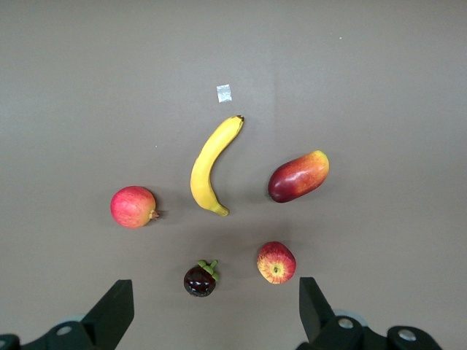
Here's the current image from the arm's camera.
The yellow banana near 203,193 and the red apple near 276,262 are 7.1 inches apart.
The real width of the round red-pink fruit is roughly 3.0 inches.
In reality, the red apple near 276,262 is 2.9 inches wide.
